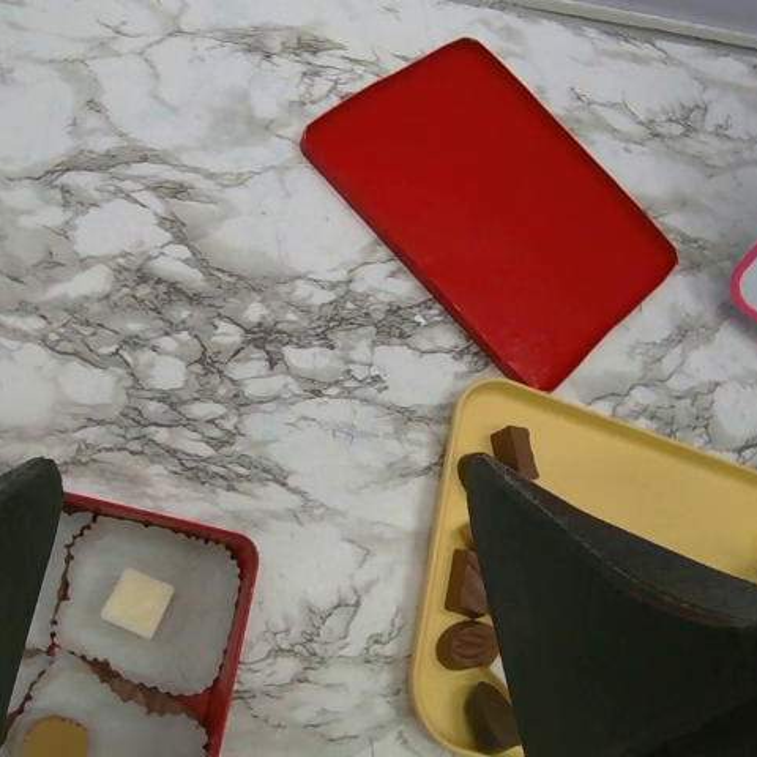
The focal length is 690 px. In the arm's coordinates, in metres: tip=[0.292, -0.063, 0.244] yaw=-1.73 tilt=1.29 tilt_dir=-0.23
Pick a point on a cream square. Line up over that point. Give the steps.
Cream square: at (142, 595)
Where the gripper would land: (169, 591)
Offset right in the picture ≈ -0.013 m
Offset up in the picture ≈ -0.002 m
Picture right, in the arm's axes = (cos(yaw), sin(yaw)) = (cos(-1.73), sin(-1.73)) = (-0.159, -0.987)
Picture up, in the arm's axes = (-sin(yaw), cos(yaw)) = (0.987, -0.159)
Move = offset right × picture right + offset up × picture up = -0.013 × (-0.159, -0.987) + (-0.002) × (0.987, -0.159) = (0.000, 0.013) m
Target = tip + move = (0.292, -0.063) + (0.000, 0.013) = (0.292, -0.050) m
Distance to move = √(0.000² + 0.013²) = 0.013 m
Lined up already (within 0.02 m)? 0.013 < 0.02, so yes
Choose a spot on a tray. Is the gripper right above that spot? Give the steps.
Tray: at (513, 227)
Where the gripper would land: (169, 591)
Offset right in the picture ≈ 0.232 m
Offset up in the picture ≈ 0.266 m
Picture right, in the arm's axes = (cos(yaw), sin(yaw)) = (cos(-1.73), sin(-1.73)) = (-0.159, -0.987)
Picture up, in the arm's axes = (-sin(yaw), cos(yaw)) = (0.987, -0.159)
Move = offset right × picture right + offset up × picture up = 0.232 × (-0.159, -0.987) + 0.266 × (0.987, -0.159) = (0.226, -0.271) m
Target = tip + move = (0.292, -0.063) + (0.226, -0.271) = (0.518, -0.334) m
Distance to move = √(0.226² + (-0.271)²) = 0.353 m
Lined up (within 0.02 m)? 0.353 ≥ 0.02, so no
